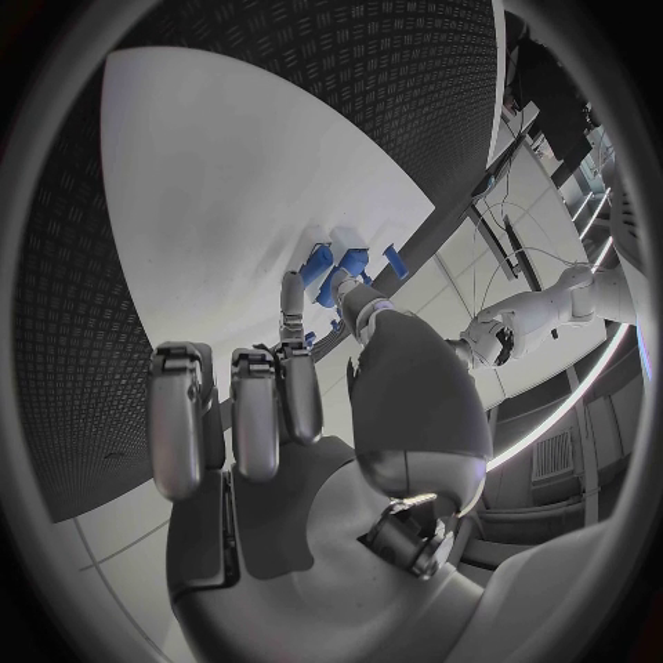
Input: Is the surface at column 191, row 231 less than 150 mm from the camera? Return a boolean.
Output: true
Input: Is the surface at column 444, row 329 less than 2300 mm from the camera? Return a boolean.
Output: true
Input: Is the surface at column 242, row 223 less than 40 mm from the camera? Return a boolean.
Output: false
